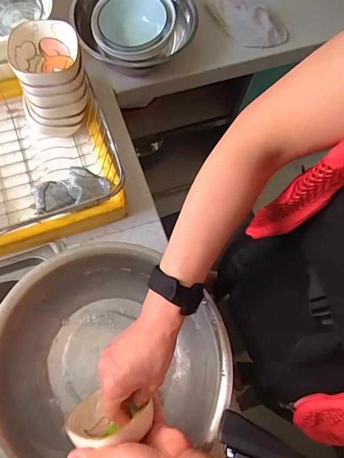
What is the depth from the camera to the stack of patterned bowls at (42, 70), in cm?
55.7
